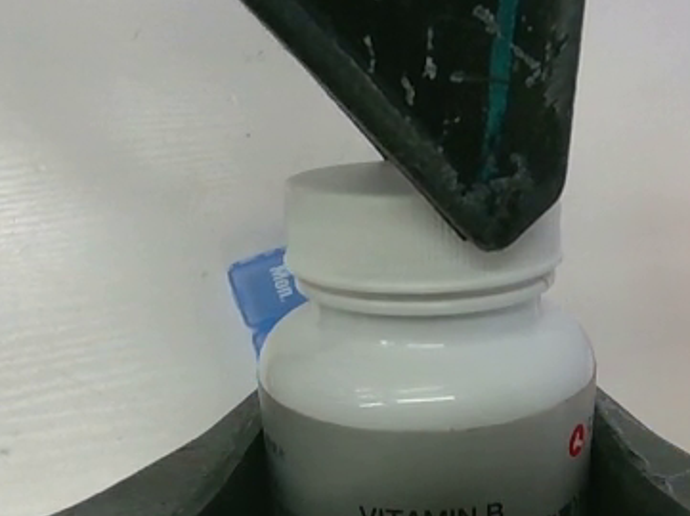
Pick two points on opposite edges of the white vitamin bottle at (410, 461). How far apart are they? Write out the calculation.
Actual span ≈ 4.5 cm
Opposite edges: (270, 461), (587, 461)
Apparent span = 587 - 270 = 317 px
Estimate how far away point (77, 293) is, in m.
0.304
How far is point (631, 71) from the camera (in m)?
0.402
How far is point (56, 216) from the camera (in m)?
0.304
